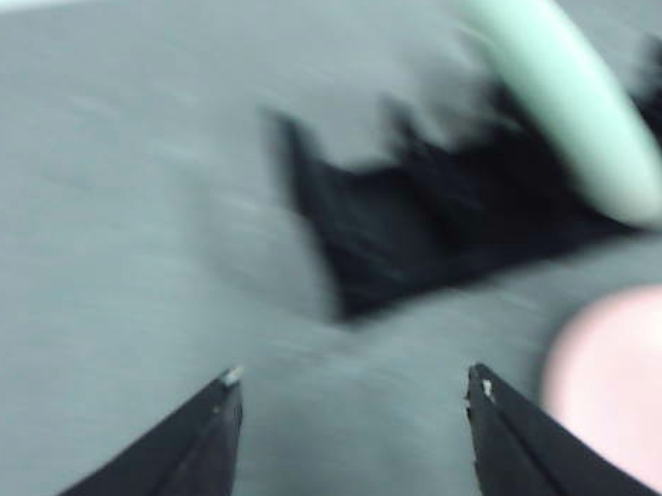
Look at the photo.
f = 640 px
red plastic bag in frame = No.
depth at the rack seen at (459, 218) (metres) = 0.40
